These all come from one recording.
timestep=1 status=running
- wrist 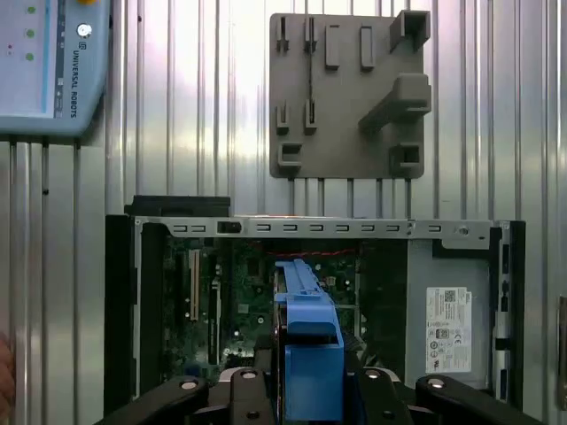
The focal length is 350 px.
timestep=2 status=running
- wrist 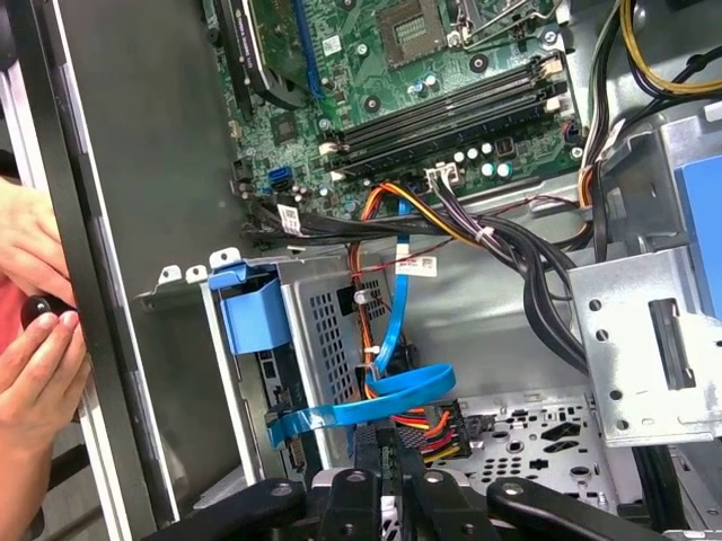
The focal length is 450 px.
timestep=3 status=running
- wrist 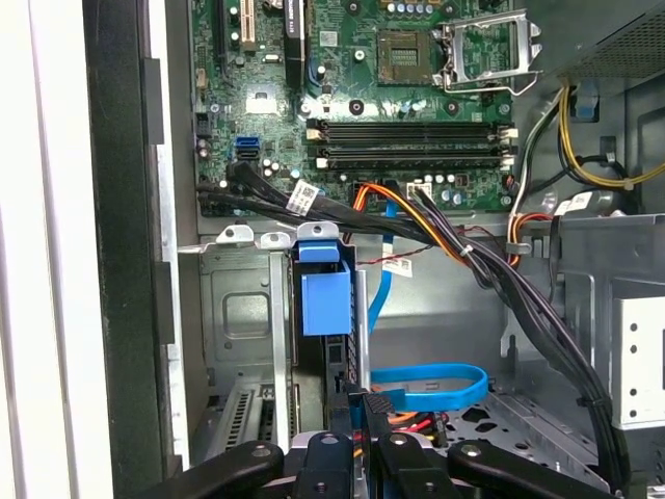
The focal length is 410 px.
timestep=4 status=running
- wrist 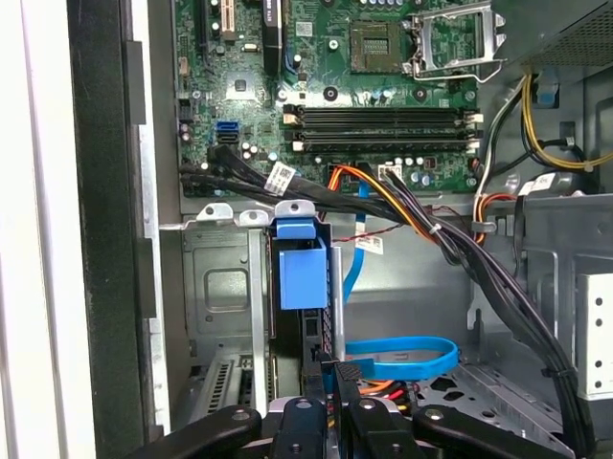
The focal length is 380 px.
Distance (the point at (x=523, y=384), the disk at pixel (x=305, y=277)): 0.218 m
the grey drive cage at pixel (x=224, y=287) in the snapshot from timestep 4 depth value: 0.315 m
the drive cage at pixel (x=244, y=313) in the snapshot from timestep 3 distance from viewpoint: 0.323 m
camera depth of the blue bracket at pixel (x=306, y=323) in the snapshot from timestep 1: 0.128 m
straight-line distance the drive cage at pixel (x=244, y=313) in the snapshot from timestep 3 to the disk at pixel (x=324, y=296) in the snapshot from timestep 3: 0.164 m
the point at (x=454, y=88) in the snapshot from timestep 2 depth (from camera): 0.294 m
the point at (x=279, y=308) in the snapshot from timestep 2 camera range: 0.206 m
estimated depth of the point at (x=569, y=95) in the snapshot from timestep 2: 0.269 m
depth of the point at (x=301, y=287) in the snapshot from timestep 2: 0.217 m
